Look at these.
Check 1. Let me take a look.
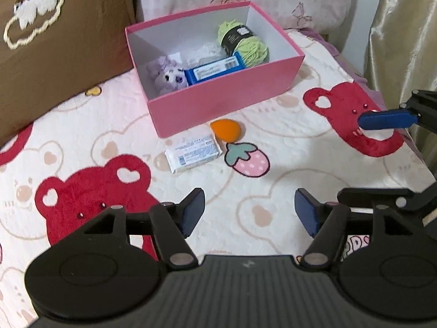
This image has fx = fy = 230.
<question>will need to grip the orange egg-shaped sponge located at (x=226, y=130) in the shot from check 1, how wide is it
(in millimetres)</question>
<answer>50 millimetres</answer>
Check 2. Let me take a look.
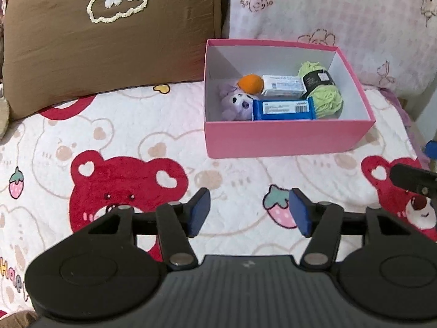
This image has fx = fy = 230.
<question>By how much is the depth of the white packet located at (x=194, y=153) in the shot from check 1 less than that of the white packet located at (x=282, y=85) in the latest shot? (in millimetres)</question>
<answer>73 millimetres</answer>
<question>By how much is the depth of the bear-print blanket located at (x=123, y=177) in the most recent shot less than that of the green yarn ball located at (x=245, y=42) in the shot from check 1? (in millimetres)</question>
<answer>70 millimetres</answer>
